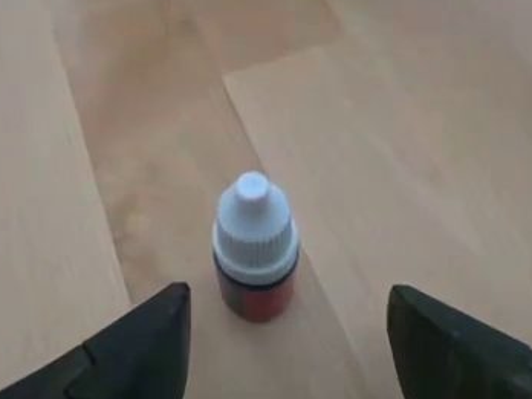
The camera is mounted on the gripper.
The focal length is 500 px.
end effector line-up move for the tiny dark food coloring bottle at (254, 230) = left 0.9 centimetres and up 2.3 centimetres
